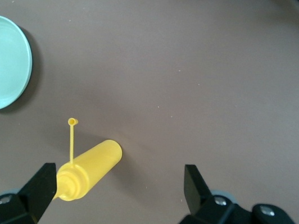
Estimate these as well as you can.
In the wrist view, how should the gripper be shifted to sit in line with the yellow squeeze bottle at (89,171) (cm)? left: 5.0 cm / down: 6.0 cm
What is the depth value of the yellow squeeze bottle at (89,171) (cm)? 28.4 cm
